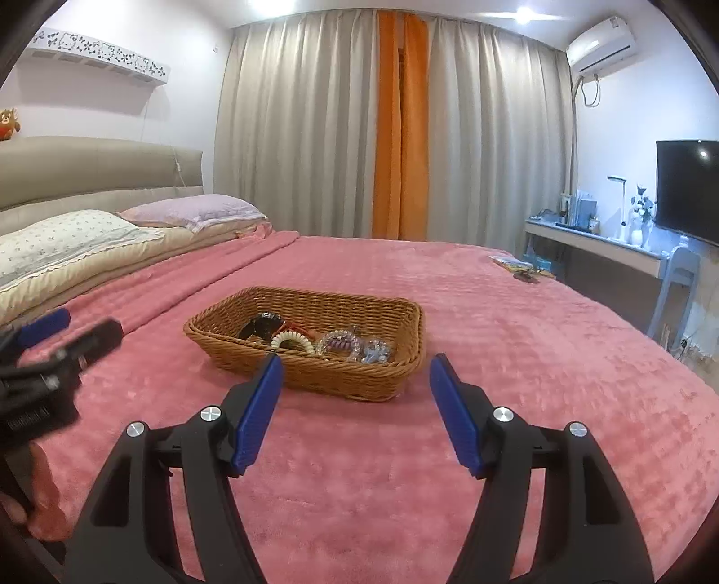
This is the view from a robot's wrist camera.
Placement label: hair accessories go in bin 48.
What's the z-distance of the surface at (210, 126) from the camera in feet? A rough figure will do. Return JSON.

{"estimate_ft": 6}

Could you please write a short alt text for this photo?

A bedroom seen from a robot gripper's camera, with a basket of small accessories resting on a bed.

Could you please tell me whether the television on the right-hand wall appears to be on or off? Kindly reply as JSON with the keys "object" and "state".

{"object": "television", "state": "off"}

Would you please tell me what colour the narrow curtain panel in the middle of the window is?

The narrow curtain panel in the middle is orange.

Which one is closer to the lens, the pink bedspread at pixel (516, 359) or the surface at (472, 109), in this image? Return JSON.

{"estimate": "pink bedspread at pixel (516, 359)"}

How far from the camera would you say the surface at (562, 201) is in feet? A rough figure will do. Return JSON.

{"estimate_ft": 6}

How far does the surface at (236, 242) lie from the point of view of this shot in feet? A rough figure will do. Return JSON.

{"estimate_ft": 4}

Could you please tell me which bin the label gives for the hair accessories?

Bin 48.

